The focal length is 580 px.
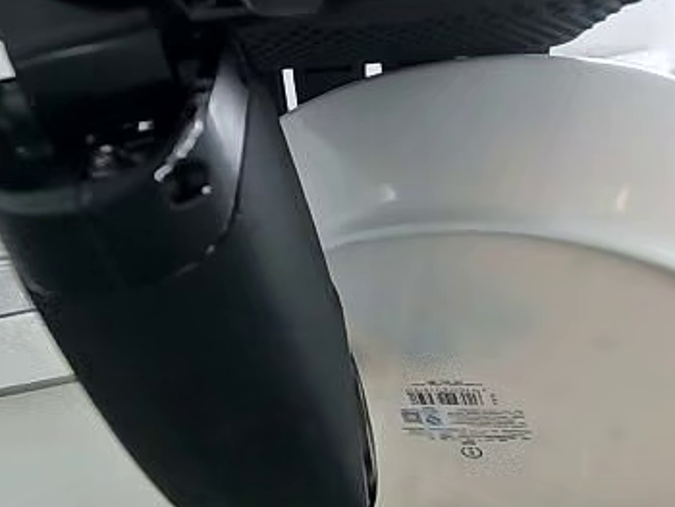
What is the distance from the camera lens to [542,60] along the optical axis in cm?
10.0

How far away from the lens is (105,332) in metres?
0.061

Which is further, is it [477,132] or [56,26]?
[477,132]

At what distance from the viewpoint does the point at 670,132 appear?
0.098 meters

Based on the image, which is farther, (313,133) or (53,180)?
(313,133)

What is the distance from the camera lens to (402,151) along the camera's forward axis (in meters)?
0.104

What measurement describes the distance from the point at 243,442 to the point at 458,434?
10.1cm

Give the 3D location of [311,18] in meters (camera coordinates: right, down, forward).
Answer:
(-0.003, -0.023, 0.056)

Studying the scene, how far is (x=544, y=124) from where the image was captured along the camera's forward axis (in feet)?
0.326

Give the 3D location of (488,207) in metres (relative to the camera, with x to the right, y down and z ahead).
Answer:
(0.026, -0.008, 0.098)

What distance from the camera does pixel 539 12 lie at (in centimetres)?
8.2

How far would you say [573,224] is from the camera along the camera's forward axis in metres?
0.096

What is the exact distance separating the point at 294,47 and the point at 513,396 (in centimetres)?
9.5

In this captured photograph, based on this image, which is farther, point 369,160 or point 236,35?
point 369,160

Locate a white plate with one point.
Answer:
(610, 317)

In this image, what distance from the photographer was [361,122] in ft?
0.357

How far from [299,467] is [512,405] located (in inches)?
3.13

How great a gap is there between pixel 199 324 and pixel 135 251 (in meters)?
0.011
